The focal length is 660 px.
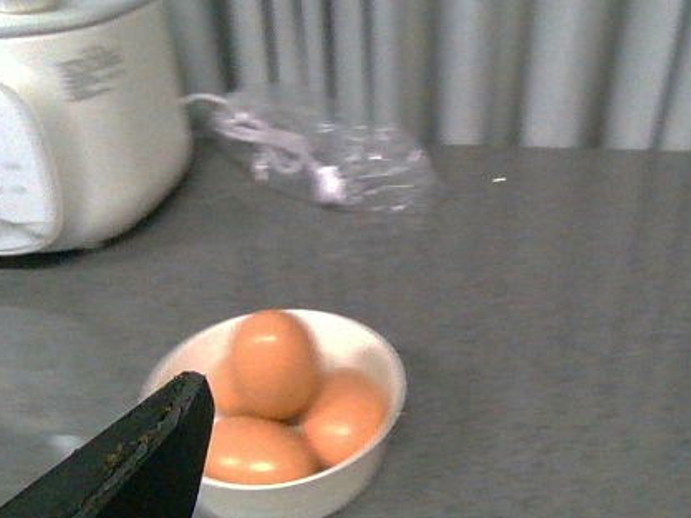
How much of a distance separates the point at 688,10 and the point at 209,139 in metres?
0.512

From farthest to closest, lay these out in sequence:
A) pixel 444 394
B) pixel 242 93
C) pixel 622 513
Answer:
pixel 242 93 > pixel 444 394 > pixel 622 513

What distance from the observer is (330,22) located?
65.2cm

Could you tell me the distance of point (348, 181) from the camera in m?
0.577

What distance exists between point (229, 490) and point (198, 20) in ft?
1.680

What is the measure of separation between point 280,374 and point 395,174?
1.005ft

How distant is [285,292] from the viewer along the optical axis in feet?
1.559

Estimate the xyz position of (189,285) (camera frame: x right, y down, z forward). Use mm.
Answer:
(-110, 19, 487)

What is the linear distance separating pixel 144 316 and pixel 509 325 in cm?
24.2

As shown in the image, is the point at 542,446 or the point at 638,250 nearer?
the point at 542,446

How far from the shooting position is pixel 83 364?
41.5 centimetres

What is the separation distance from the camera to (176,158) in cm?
57.3

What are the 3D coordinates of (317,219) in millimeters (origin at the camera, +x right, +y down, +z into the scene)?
(-23, -34, 571)

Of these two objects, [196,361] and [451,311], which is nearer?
[196,361]

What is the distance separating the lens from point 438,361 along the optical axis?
40.0 centimetres

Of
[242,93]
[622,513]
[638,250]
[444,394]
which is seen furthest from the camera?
[242,93]

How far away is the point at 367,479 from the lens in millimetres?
310

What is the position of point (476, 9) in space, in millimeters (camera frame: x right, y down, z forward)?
(126, -242, 623)

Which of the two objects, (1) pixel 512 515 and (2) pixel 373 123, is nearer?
(1) pixel 512 515

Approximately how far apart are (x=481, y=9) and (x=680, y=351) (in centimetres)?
38.6

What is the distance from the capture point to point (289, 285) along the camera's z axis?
481 mm

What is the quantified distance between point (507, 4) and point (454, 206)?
0.733 feet

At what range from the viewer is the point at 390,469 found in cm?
33.2
